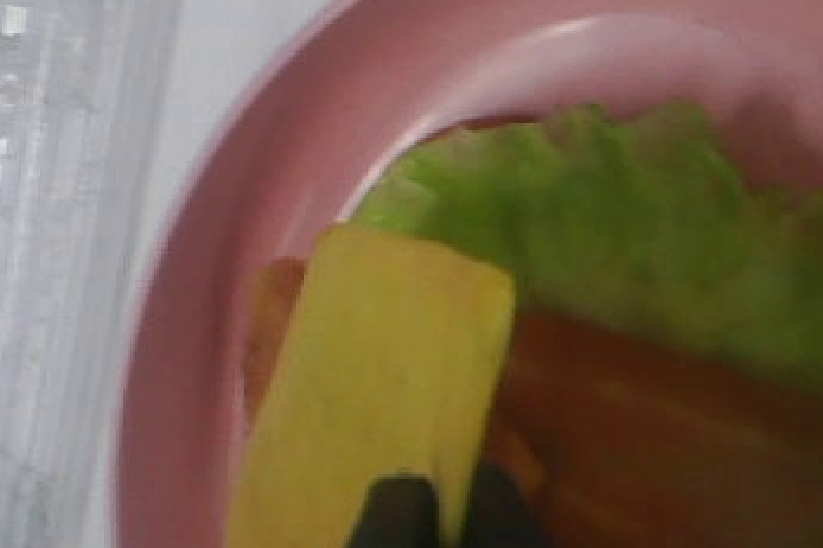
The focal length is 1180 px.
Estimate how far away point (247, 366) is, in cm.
21.3
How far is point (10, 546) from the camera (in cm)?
30.3
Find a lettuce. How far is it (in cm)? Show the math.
Position in the image: (622, 224)
Edges: (653, 343), (718, 142)
Size in the image = sqrt((718 - 653)^2 + (343 - 142)^2) = 211 px
Actual size: about 3.1 cm
Depth = focal length * actual size / size in the image = 1180 * 3.1 / 211 = 17.3 cm
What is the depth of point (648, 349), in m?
0.176
